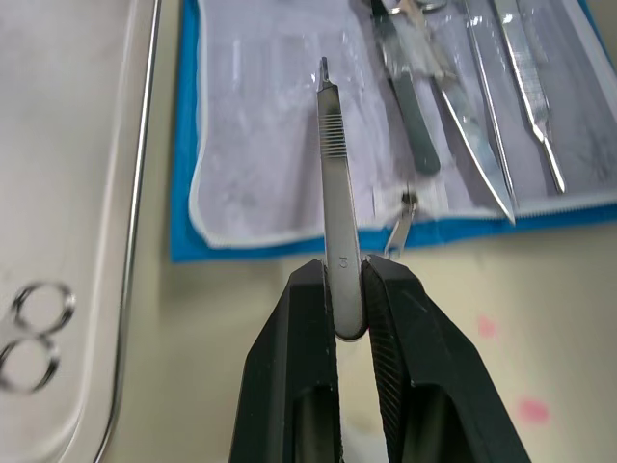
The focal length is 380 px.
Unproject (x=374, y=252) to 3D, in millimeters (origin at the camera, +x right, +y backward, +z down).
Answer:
(23, -135, 7)

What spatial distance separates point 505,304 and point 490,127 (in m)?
0.07

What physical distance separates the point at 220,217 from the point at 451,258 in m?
0.09

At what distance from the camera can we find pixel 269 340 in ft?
0.23

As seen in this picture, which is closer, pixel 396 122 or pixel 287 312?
pixel 287 312

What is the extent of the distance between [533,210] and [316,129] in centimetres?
8.5

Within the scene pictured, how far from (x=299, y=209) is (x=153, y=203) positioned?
0.06 meters

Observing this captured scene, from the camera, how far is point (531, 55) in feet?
0.50

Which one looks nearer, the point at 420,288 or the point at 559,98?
the point at 420,288

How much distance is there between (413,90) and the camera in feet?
0.50

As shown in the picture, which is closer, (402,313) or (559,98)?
(402,313)

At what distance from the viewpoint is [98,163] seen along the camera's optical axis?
0.17m

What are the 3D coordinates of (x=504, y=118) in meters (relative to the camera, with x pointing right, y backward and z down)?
(0.074, -0.144, -0.043)

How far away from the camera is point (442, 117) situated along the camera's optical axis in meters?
0.15

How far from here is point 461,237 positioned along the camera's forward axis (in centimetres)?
13.3

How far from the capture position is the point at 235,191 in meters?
0.15

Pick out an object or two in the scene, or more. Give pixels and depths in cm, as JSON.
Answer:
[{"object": "slim flat steel handle", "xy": [334, 194], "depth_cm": 11.3}]

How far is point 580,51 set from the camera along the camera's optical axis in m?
0.15
